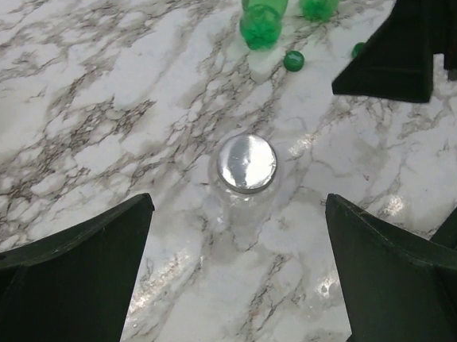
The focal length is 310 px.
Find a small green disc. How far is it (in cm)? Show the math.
Pixel: (293, 60)
Edges: (284, 56), (303, 65)
Size in the image = √((303 - 284)² + (65 - 56)²) = 21 px
Actual size ≈ 3.0 cm
Depth = focal length × actual size / size in the image = 310 × 3.0 / 21 = 44.3 cm
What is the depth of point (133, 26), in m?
0.461
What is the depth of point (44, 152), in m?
0.385
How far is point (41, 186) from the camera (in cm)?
37.1
